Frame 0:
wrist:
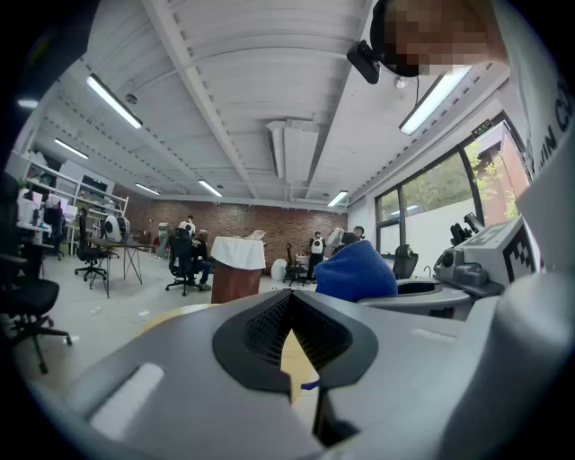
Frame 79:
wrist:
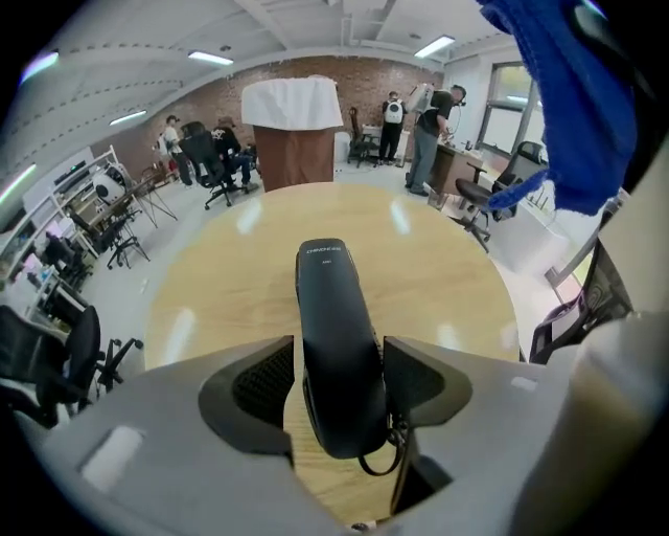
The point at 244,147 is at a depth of 3.11 m.
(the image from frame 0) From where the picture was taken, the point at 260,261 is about 1.08 m away.
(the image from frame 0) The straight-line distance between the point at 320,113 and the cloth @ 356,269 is 2.21 m.
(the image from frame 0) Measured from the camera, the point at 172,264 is 1.82 m away.
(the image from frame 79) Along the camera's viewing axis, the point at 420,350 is 0.06 m out.
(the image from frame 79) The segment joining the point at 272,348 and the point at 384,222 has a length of 0.28 m.
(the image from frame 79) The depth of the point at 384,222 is 0.29 m.
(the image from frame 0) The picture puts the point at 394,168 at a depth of 2.22 m.
